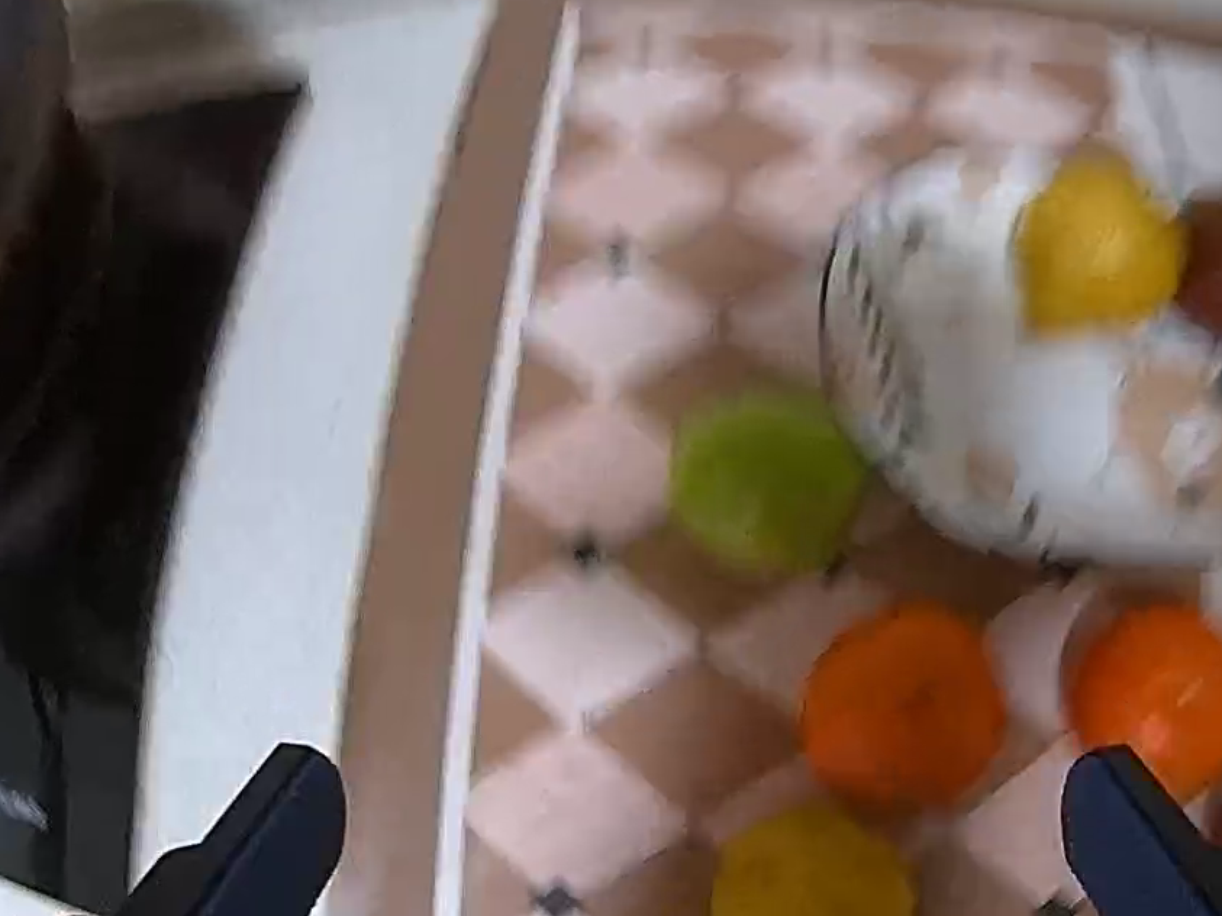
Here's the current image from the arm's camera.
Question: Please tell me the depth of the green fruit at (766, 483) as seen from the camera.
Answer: 26.0 centimeters

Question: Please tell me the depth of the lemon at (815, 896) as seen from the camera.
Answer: 22.1 centimeters

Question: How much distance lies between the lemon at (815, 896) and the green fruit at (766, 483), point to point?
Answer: 11.9 centimeters

